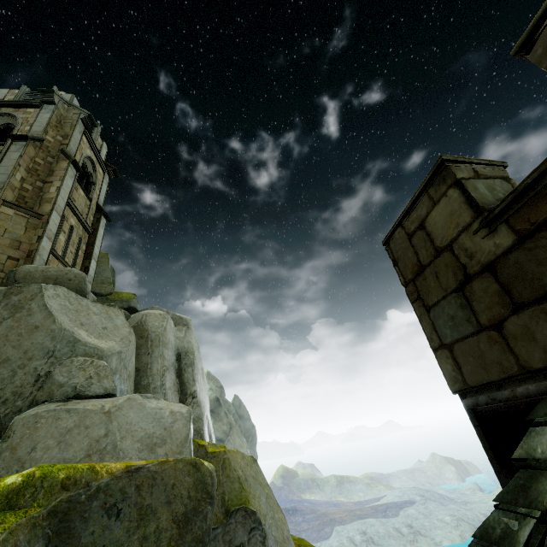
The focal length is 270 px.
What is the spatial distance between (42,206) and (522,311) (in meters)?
18.0

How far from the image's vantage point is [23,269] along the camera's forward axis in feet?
35.0

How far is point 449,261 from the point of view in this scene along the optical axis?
2645 millimetres

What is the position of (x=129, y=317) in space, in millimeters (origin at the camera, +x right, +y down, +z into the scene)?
(-7915, 2419, 15031)

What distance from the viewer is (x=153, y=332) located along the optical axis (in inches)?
526

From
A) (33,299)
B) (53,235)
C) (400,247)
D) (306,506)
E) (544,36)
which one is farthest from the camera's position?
(306,506)

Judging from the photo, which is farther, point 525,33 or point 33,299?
point 33,299

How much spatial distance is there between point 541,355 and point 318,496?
275ft

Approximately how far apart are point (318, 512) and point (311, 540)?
1071 centimetres

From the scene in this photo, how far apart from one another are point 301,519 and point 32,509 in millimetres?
65834

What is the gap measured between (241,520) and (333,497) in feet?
241

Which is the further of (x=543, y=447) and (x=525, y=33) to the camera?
(x=525, y=33)

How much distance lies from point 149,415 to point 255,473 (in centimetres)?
696

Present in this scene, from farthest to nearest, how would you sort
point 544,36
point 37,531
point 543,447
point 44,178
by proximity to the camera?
point 44,178 → point 37,531 → point 544,36 → point 543,447

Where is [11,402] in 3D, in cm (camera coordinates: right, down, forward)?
(-684, 336, 714)

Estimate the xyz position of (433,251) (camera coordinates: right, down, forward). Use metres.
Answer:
(1.67, -0.23, 2.84)

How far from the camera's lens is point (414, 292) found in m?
3.20

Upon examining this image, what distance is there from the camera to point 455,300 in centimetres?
263

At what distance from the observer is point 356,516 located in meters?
47.4

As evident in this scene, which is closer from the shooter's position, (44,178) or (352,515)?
(44,178)

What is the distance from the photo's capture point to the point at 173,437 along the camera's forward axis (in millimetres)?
7215

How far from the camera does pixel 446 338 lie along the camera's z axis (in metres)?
2.77

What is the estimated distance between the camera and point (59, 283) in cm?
1094
